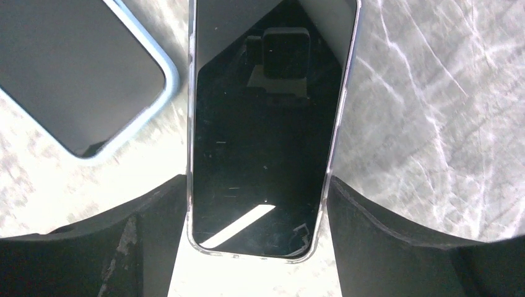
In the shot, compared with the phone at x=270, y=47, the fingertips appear lower.
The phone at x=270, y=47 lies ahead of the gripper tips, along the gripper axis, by 2.6 cm.
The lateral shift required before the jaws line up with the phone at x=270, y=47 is 0.7 cm to the right.
